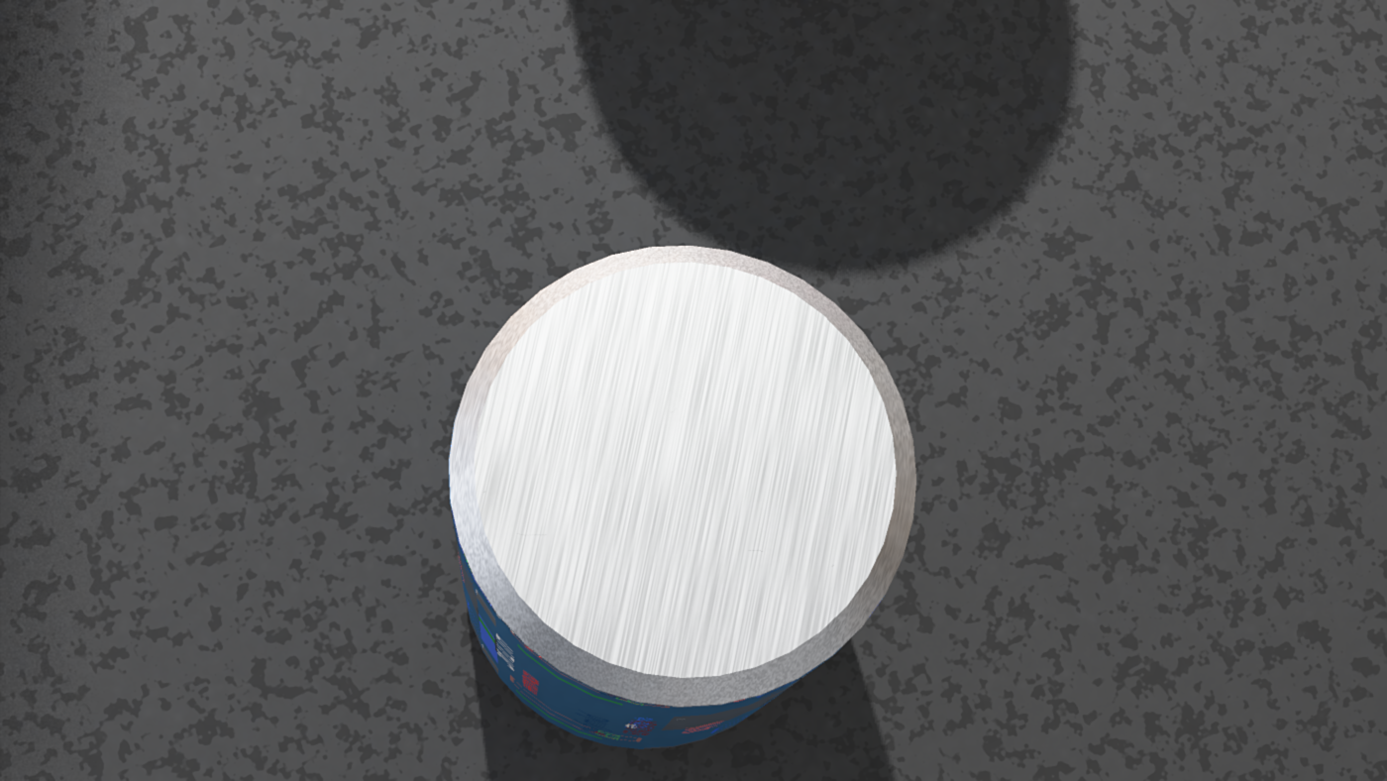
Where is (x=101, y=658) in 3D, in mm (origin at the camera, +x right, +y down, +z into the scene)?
(-118, 54, 425)

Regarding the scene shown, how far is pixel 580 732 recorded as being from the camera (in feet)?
1.361

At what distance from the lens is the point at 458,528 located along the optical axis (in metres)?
0.330

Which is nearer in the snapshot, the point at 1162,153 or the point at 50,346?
the point at 50,346

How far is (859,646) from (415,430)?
102 mm

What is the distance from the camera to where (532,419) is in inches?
13.04

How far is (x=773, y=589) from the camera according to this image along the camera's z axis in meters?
0.328

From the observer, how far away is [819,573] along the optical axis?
1.081 ft

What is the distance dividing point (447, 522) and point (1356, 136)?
0.717 ft

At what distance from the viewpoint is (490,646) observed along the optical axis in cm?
39.2

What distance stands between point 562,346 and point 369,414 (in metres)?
0.117

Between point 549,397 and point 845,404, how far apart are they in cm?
4.7

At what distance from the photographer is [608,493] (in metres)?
0.330

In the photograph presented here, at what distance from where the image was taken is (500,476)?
1.079 ft

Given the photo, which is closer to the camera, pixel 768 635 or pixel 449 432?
pixel 768 635

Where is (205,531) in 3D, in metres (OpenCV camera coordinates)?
(-0.099, 0.029, 0.433)

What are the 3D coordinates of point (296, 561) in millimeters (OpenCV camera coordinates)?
(-81, 35, 433)

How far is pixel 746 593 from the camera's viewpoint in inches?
12.91

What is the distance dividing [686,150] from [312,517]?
0.367 ft

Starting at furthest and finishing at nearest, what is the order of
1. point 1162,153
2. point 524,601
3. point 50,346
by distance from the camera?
1. point 1162,153
2. point 50,346
3. point 524,601

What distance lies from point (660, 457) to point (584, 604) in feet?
0.085

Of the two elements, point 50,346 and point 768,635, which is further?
point 50,346

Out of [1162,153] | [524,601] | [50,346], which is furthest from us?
[1162,153]
